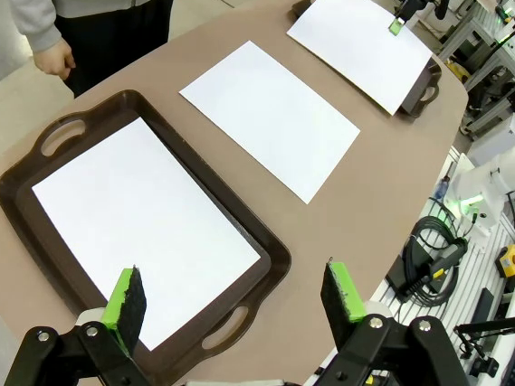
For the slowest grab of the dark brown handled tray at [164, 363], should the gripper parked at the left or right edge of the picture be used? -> right
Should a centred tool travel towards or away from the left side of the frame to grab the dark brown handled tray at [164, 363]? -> towards
